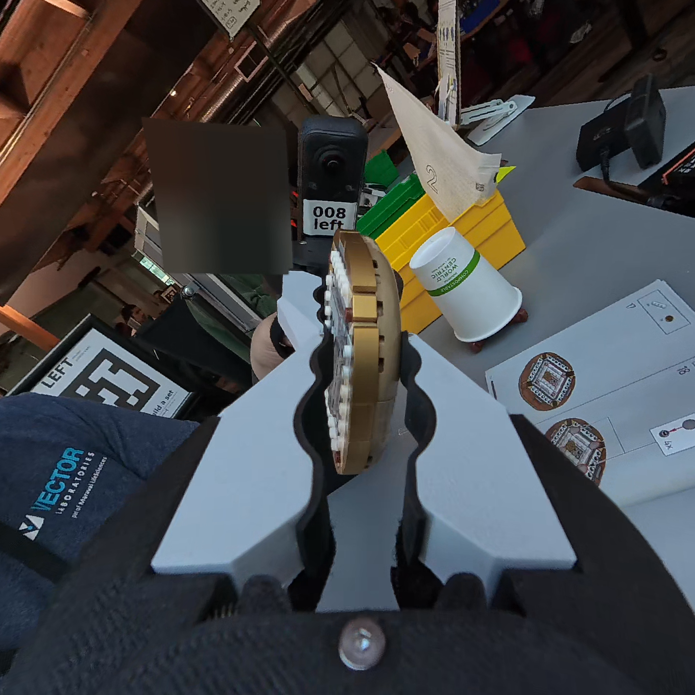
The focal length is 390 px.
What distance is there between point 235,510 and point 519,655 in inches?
1.96

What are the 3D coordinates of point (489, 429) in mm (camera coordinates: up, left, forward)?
(-19, -32, 87)

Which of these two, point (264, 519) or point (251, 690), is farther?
point (264, 519)

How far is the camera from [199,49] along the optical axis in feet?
14.462

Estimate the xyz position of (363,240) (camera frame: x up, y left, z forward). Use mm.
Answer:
(39, -7, 149)

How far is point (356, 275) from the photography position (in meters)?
0.133

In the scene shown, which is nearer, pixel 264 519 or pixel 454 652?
pixel 454 652

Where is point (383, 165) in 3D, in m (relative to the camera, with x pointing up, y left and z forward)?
(0.716, -0.148, 1.600)

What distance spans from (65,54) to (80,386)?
504.7cm

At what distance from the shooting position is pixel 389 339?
4.98 inches

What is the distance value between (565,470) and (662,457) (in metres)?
0.219

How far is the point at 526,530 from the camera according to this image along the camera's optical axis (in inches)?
2.55

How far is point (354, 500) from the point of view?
1.440 feet

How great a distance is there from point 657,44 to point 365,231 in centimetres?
271.9

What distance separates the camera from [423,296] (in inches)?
22.01

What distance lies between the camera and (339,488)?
47.4 cm

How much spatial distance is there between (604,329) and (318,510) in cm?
36.7

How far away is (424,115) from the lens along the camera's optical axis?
20.12 inches

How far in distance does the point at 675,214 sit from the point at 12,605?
669 mm

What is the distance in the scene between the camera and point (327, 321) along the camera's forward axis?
0.556 ft
